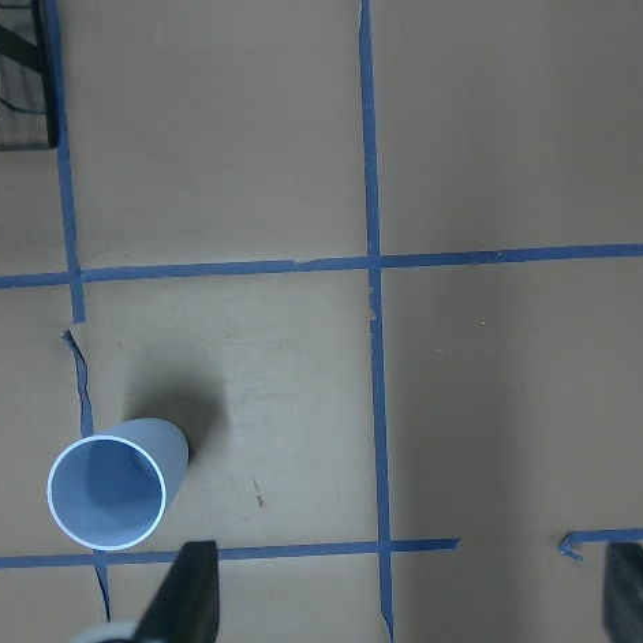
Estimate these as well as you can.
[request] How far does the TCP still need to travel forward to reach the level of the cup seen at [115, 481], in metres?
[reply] 0.331 metres
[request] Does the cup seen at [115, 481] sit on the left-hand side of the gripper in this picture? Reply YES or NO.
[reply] YES
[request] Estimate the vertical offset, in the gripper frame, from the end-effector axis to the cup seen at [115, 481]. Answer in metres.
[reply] down by 0.101 metres
